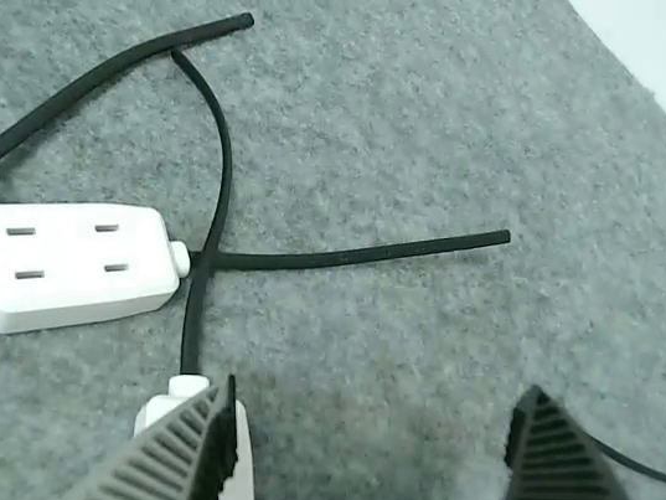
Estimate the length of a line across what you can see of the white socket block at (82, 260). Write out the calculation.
True size ≈ 3.2 cm
Edge pixels: (75, 203), (90, 321)
Size in the image = √((90 − 75)² + (321 − 203)²) = 119 px
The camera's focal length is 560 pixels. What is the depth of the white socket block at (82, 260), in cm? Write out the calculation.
Distance = focal length × true size ÷ size in the image = 560 × 3.2 ÷ 119 = 15.1 cm
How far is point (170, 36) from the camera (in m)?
0.21
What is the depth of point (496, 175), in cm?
27.0
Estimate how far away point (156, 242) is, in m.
0.16
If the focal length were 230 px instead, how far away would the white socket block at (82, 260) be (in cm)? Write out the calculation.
Distance = focal length × true size ÷ size in the image = 230 × 3.2 ÷ 119 = 6.2 cm
